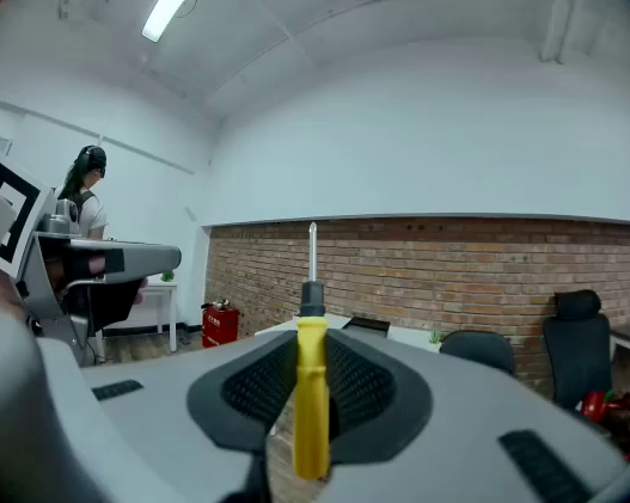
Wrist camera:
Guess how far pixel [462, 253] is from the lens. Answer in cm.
around 87.1 cm
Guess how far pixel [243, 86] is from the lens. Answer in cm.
around 166.9 cm
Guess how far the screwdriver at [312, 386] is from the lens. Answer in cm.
around 10.0 cm
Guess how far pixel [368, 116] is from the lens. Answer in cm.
around 108.2 cm
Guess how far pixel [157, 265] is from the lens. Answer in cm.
around 13.1 cm
